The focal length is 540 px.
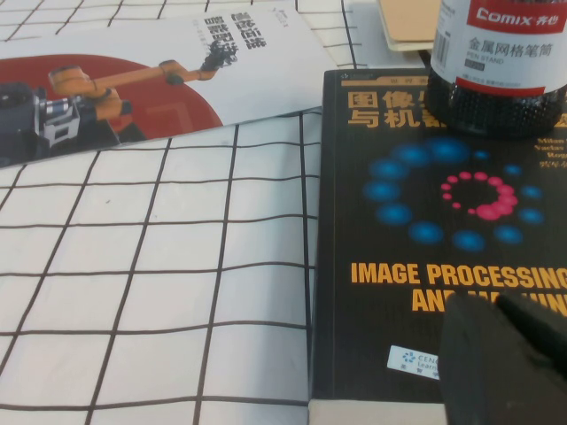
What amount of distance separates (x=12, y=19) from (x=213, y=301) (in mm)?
494

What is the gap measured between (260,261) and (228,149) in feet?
0.382

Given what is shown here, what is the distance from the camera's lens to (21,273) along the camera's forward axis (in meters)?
0.303

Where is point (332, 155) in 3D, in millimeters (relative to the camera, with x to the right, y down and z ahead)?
(28, -37, 318)

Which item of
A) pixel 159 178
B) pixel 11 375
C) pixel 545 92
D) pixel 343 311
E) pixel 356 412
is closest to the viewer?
pixel 356 412

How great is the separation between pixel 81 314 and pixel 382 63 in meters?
0.327

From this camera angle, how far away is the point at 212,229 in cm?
32.1

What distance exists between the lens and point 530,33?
10.67 inches

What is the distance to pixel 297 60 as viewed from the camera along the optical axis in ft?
1.570

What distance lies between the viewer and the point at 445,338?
115mm

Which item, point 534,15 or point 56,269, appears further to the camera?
point 56,269

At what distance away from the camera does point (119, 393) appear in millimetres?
243

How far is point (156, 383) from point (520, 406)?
205mm

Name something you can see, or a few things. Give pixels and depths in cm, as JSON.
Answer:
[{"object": "pen holder", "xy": [500, 80], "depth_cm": 29.2}]

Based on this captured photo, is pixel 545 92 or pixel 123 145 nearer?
pixel 545 92

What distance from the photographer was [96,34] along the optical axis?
1.810 ft

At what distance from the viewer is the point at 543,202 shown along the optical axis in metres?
0.274

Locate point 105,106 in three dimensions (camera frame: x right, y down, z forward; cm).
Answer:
(-14.4, -9.0, 43.6)
